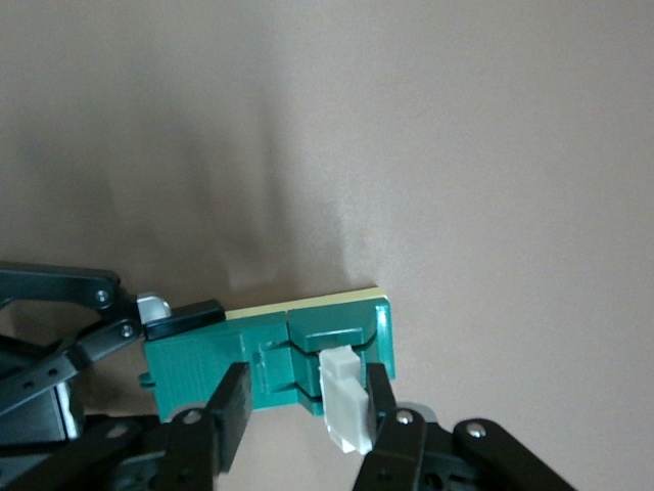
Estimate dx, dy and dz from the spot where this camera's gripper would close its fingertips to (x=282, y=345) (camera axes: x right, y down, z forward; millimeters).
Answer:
(-12, -13, 26)

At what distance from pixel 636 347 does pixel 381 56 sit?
23.8cm

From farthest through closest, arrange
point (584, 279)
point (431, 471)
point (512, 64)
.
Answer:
1. point (584, 279)
2. point (512, 64)
3. point (431, 471)

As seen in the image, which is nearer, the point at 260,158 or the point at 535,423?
the point at 260,158

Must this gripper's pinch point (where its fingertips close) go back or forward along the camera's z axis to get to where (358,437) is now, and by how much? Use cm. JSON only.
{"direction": "back", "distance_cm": 2.6}

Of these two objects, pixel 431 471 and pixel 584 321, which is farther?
pixel 584 321

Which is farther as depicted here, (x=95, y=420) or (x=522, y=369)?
(x=522, y=369)

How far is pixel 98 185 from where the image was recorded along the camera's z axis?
200 mm

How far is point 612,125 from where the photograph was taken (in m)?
0.228

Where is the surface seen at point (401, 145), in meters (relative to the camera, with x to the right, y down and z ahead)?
(0.039, -0.055, 0.215)

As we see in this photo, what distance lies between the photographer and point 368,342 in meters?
0.184

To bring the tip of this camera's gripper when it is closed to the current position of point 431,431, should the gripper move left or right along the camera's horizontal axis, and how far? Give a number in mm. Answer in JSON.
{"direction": "right", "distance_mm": 41}

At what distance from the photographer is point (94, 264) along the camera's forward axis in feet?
0.671

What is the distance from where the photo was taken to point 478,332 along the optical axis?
0.235m

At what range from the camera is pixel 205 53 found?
0.198 meters

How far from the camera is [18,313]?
0.663ft

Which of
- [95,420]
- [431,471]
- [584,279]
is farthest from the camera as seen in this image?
[584,279]

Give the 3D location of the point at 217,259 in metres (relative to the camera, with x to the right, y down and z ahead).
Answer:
(-0.060, 0.007, 0.211)

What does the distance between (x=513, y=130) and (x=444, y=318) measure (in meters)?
0.114

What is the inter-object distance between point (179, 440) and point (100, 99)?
0.563 feet

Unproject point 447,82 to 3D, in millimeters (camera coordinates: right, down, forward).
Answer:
(64, -90, 214)

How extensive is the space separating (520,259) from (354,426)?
0.491 ft

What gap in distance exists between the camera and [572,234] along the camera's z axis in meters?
0.234

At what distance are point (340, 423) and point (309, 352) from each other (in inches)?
1.57

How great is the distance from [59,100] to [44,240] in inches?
2.78

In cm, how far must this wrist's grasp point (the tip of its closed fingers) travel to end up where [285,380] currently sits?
3.0

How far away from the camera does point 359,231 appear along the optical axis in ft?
0.717
